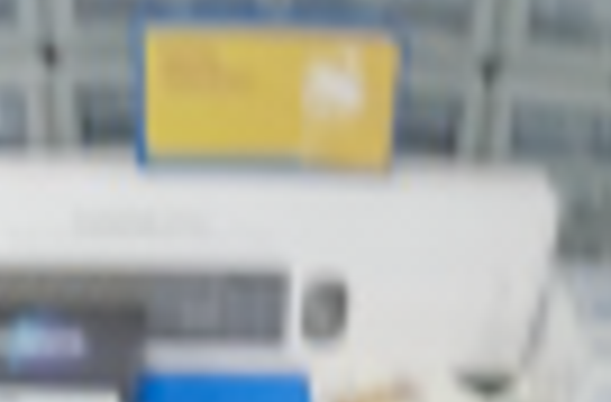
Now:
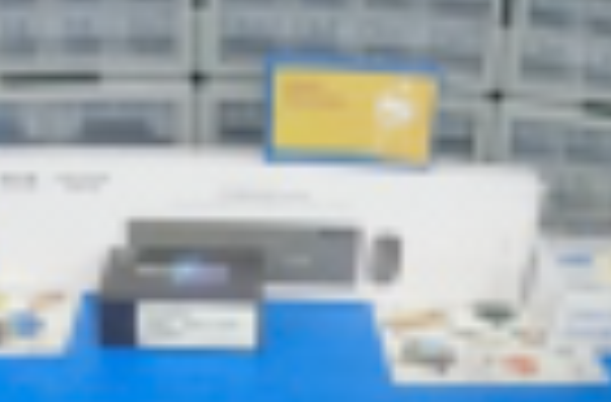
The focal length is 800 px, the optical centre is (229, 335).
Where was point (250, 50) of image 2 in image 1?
[121, 10]
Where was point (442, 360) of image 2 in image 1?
out of view
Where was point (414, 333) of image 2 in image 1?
out of view
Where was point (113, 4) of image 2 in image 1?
out of view
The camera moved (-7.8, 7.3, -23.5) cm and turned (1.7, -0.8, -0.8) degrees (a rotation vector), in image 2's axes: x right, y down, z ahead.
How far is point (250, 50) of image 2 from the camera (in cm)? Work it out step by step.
In image 1: (121, 10)
Lens distortion: too large to triangulate
Depth ≈ 72.3 cm
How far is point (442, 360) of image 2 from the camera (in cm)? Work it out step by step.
In image 1: out of view, so can't triangulate
Depth ≈ 70.6 cm
